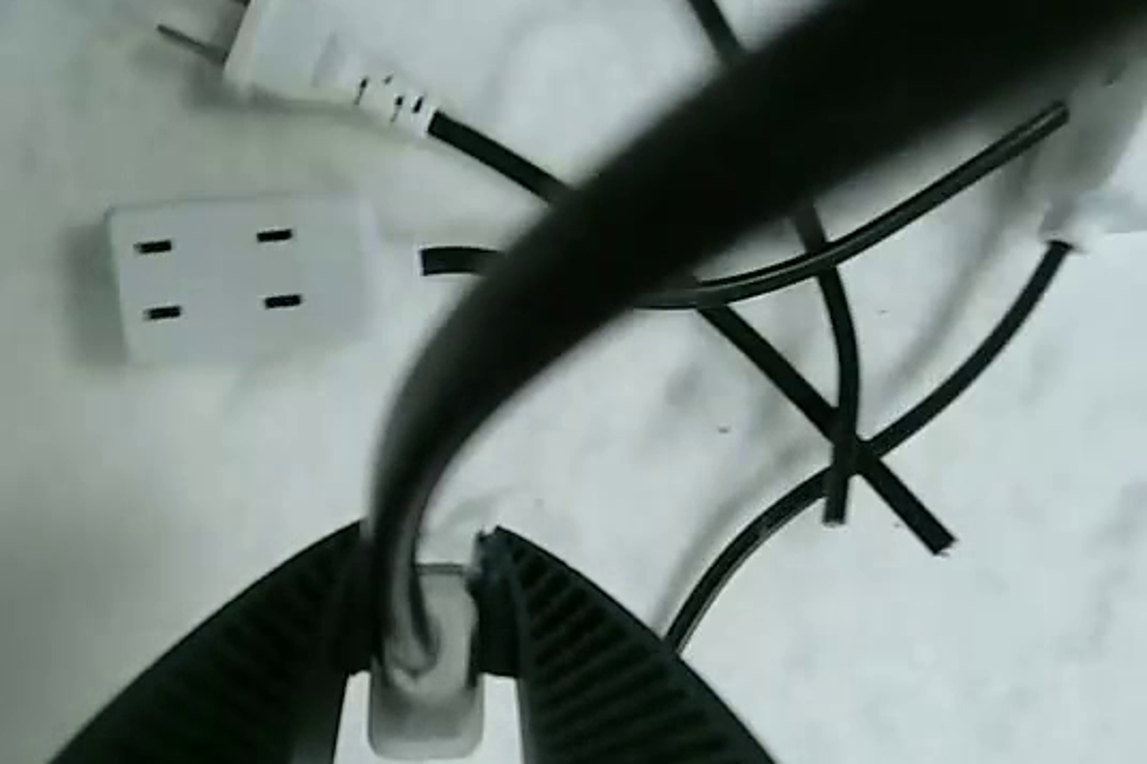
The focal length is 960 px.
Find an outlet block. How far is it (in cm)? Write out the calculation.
Pixel: (238, 281)
Edges: (114, 289), (374, 273)
Size in the image = √((374 − 114)² + (289 − 273)²) = 260 px
Actual size ≈ 4.9 cm
Distance = focal length × actual size / size in the image = 960 × 4.9 / 260 = 18.1 cm
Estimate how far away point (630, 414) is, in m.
0.197
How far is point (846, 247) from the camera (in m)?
0.191
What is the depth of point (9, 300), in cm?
19.1
